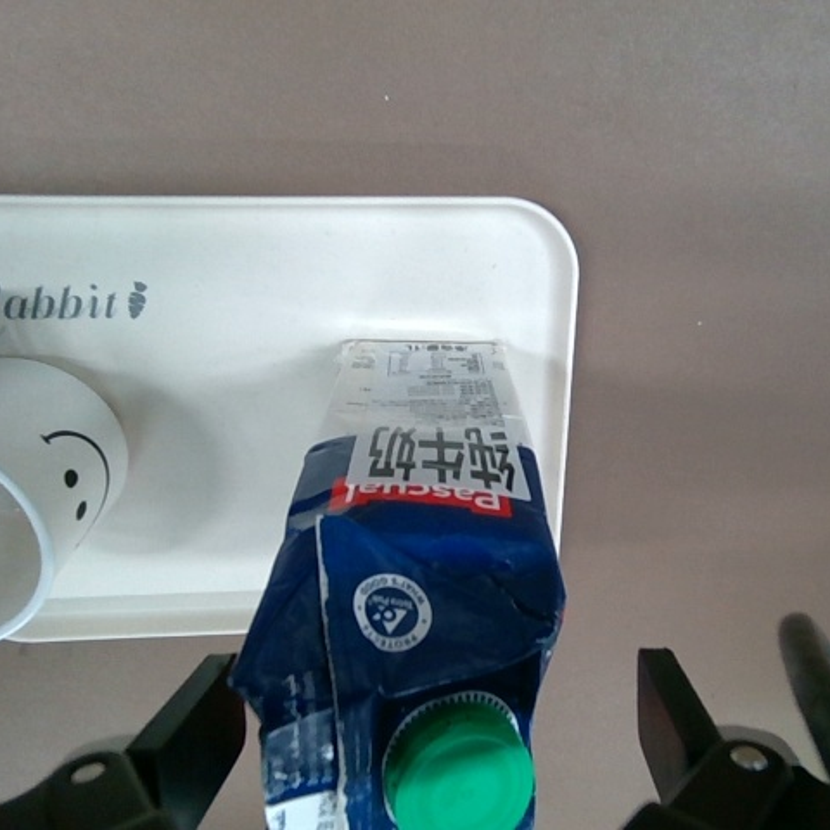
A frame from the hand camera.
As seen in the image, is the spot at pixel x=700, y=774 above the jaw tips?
No.
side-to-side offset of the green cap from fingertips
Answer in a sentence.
The left/right gap between the gripper fingers and the green cap measures 0.6 cm right.
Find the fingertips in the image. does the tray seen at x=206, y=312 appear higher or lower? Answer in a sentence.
The tray seen at x=206, y=312 is higher in the image.
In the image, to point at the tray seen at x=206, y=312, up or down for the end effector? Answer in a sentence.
In the camera picture, the vertical way to aim at the tray is up.
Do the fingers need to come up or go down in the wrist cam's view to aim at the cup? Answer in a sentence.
The gripper, to aim squarely at the cup, must move in the image up.
